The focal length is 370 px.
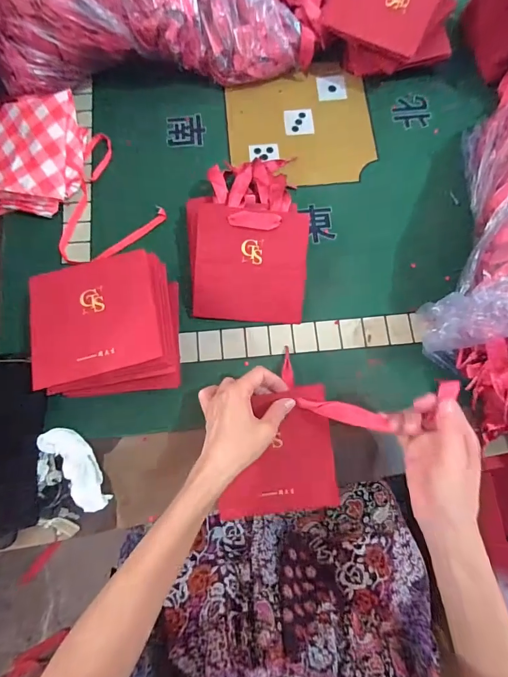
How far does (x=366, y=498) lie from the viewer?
502 mm

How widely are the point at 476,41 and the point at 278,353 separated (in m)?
0.55

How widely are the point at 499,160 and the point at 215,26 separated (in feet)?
1.36

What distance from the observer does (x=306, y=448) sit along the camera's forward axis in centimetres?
51.2

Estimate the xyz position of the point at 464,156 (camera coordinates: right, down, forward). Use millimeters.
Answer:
(290, -252, 506)

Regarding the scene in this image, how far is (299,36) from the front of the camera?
1.688ft

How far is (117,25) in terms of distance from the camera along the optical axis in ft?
1.53

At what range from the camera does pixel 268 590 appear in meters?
0.44

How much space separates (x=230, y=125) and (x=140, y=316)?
1.106 ft

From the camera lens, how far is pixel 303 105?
558 mm

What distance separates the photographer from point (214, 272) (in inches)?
18.41

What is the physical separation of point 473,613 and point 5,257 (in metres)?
0.64

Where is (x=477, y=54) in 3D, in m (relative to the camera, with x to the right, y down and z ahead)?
(0.333, -0.424, 0.544)

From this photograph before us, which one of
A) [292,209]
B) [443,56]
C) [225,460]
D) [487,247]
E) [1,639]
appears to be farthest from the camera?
[1,639]

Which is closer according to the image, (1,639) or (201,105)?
(201,105)

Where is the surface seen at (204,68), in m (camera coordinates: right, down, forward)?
(-0.072, -0.392, 0.533)

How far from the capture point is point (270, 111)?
0.56 meters

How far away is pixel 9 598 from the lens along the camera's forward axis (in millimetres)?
836

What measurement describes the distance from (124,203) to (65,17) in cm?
22.2

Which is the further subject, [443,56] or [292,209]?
[443,56]

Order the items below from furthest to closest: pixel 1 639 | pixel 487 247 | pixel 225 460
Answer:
pixel 1 639
pixel 487 247
pixel 225 460

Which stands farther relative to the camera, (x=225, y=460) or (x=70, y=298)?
(x=70, y=298)

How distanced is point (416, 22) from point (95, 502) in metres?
0.74
